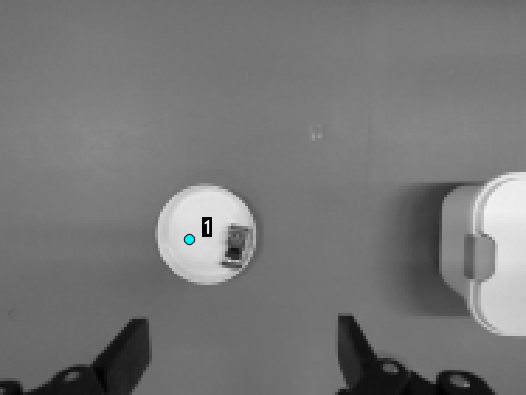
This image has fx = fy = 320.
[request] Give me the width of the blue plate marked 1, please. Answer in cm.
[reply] Measured across, the blue plate marked 1 comes to 18.5cm.
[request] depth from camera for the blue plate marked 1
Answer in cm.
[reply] Relative to the camera, the blue plate marked 1 sits at a depth of 59.7cm.
